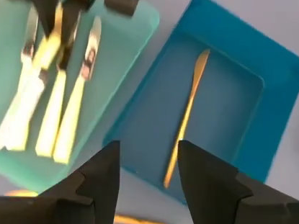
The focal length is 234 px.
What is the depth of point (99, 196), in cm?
6.3
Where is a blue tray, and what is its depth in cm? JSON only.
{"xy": [240, 71], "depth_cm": 37.1}
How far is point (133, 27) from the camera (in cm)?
35.7
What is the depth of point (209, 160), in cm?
8.3
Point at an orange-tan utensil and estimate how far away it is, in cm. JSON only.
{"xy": [186, 121], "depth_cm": 33.2}
